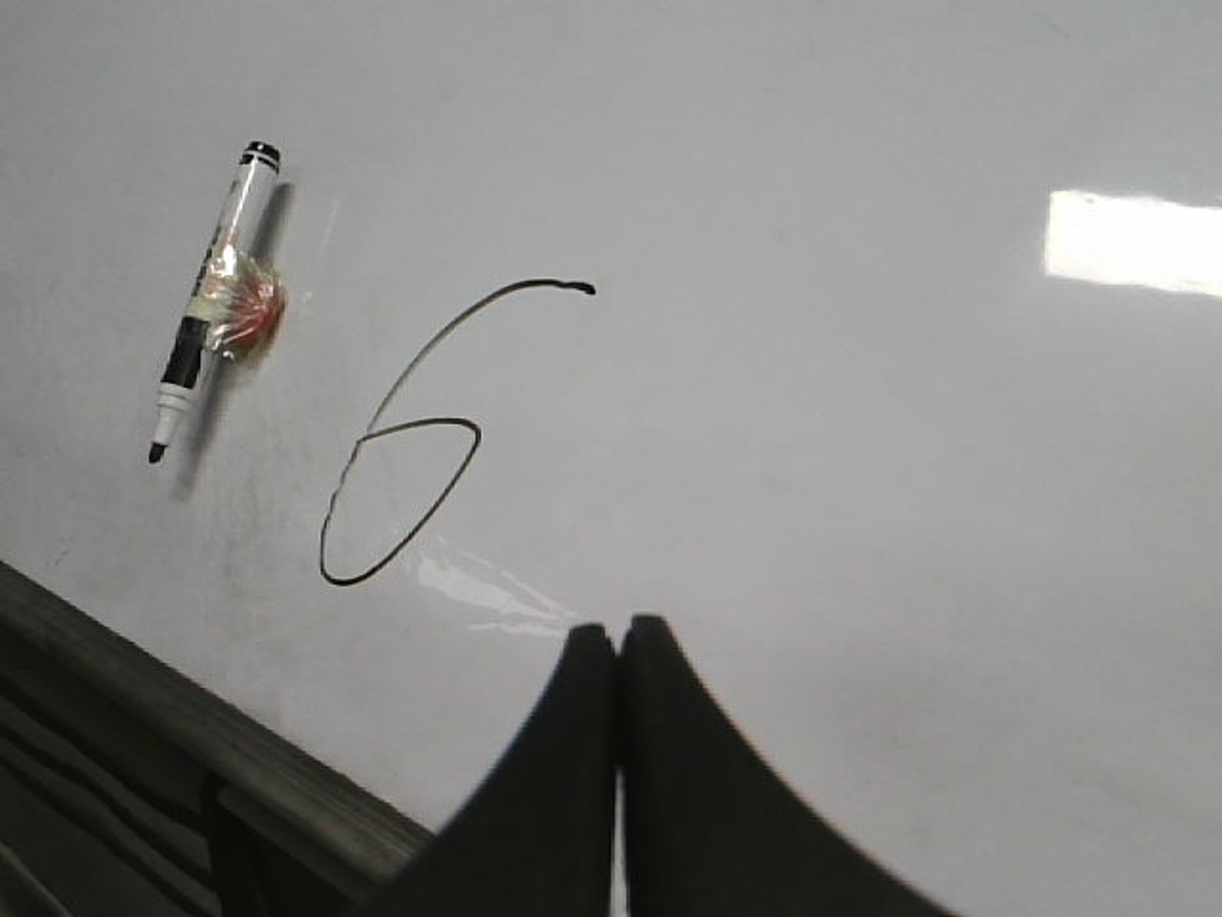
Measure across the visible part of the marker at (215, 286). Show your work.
Actual span ≈ 14.0 cm
Edges: (153, 463), (266, 144)
Span in pixels = √((266 − 153)² + (463 − 144)²) = 338 px
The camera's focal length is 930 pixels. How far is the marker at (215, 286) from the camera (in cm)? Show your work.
Depth = focal length × actual span ÷ span in pixels = 930 × 14.0 ÷ 338 = 38.5 cm
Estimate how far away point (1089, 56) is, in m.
0.26
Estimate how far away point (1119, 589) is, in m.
0.22
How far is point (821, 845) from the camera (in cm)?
6.9
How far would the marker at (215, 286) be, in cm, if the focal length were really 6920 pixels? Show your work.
Depth = focal length × actual span ÷ span in pixels = 6920 × 14.0 ÷ 338 = 286.6 cm
